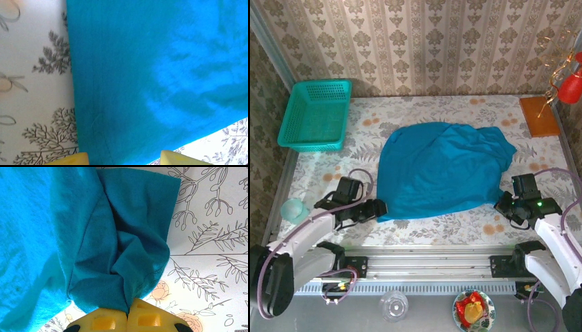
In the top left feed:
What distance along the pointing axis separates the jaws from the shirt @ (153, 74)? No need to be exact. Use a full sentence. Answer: The shirt @ (153, 74) lies ahead of the gripper tips, along the gripper axis, by 52 mm.
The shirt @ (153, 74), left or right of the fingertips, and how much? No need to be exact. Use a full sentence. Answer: Relative to the jaws, the side-to-side position of the shirt @ (153, 74) is 23 mm right.
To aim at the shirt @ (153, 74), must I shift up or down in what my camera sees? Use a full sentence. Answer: Going by the hand-eye camera, the hand must shift toward the shirt @ (153, 74) up.
